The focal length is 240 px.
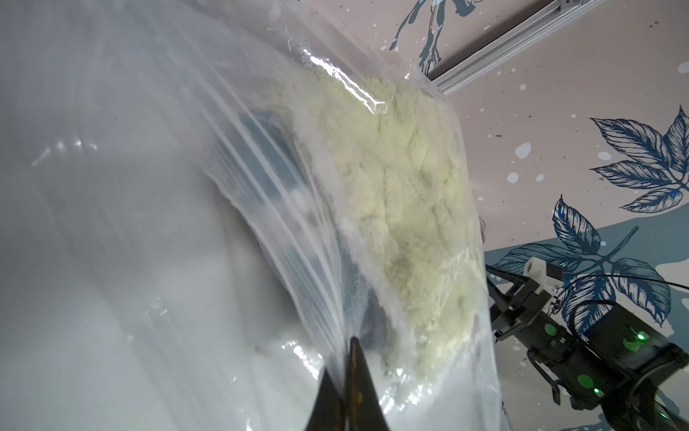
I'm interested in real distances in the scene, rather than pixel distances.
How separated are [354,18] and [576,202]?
0.577 metres

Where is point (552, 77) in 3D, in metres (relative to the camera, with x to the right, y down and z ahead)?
(0.456, -0.271, 0.523)

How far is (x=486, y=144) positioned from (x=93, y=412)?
2.389 ft

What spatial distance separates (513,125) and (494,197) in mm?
162

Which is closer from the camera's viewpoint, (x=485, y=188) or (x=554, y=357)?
(x=554, y=357)

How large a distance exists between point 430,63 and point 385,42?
19.4cm

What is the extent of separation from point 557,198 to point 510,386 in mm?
472

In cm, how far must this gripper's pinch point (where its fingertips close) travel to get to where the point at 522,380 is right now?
78.6

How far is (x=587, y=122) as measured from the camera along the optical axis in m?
0.502

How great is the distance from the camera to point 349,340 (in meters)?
0.090

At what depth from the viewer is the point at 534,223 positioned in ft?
1.873

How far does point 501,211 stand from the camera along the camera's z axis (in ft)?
1.990

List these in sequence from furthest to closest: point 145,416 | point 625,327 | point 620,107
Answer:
point 620,107, point 625,327, point 145,416

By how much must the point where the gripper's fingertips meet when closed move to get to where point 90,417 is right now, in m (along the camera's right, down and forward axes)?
(-0.110, 0.033, 0.009)

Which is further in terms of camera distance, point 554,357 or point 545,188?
point 545,188

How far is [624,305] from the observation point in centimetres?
50.1

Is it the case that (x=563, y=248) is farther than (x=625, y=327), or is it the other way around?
(x=563, y=248)

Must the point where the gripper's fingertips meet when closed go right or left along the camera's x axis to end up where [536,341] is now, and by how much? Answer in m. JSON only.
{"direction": "right", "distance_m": 0.282}

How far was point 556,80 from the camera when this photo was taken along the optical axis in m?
0.520

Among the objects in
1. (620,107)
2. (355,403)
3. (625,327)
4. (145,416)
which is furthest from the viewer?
(620,107)

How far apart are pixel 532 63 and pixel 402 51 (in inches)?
11.88

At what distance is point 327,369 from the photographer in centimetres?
7.6

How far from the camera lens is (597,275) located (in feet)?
1.702

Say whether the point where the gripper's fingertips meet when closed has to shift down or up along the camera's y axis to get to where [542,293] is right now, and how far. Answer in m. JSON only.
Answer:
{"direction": "down", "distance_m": 0.066}

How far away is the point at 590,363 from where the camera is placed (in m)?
0.321

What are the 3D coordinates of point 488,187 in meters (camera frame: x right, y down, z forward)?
(0.371, -0.056, 0.616)

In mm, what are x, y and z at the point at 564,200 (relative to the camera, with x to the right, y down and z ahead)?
(493, -20, 535)
